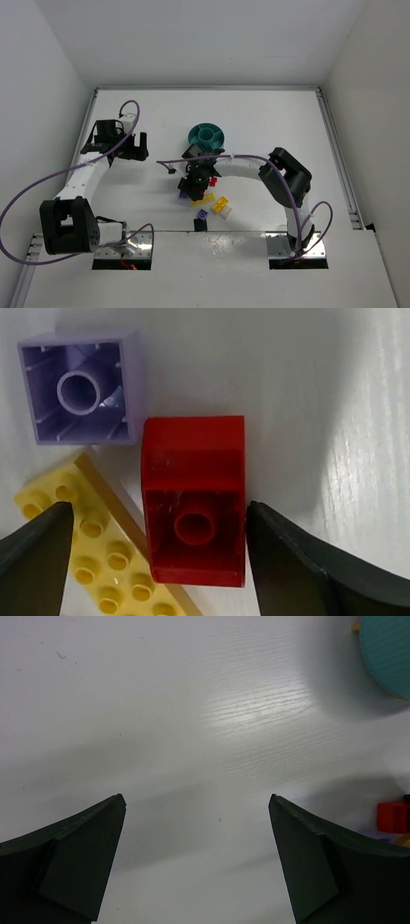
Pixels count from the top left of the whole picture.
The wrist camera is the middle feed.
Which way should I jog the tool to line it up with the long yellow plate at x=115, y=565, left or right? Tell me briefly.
Left, that's it.

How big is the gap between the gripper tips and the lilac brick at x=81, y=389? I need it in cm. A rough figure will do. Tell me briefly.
Looks like 5 centimetres.

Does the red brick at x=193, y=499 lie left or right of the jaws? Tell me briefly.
Easy: right.

